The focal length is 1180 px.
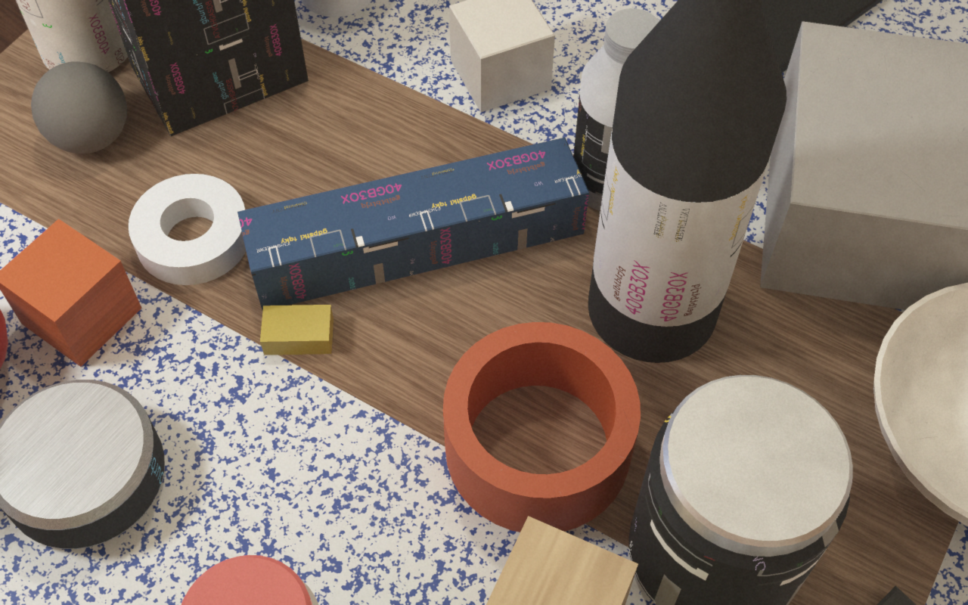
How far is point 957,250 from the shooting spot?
64.0 cm

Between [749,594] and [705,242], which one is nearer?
[749,594]

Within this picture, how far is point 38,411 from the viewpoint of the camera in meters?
0.619

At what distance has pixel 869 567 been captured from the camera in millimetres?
610

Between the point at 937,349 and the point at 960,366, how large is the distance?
17 mm

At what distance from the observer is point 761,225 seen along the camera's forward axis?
0.728 metres

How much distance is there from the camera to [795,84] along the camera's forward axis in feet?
2.259

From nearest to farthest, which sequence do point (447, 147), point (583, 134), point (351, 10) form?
1. point (583, 134)
2. point (447, 147)
3. point (351, 10)

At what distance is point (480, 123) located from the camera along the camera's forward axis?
0.771 meters

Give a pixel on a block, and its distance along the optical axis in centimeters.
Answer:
[69,292], 64.2 centimeters

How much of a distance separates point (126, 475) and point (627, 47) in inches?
13.43

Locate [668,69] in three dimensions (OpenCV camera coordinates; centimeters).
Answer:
(7.9, -9.9, 50.7)

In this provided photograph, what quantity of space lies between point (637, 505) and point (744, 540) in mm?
94

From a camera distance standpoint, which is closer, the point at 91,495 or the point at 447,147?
the point at 91,495

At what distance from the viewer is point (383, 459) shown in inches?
25.31

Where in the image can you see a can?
[79,463]

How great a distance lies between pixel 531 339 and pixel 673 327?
8.0 centimetres

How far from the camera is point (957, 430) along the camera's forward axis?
648 millimetres

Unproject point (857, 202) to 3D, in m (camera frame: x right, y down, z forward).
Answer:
(0.199, -0.054, 0.633)
